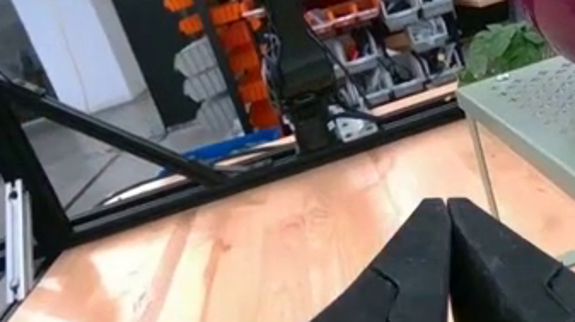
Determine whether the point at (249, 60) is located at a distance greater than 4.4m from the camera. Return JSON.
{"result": false}

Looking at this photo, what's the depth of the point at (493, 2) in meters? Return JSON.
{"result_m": 2.13}

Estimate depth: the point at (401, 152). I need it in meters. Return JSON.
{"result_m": 0.69}

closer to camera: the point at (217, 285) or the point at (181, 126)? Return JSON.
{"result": "point at (217, 285)"}

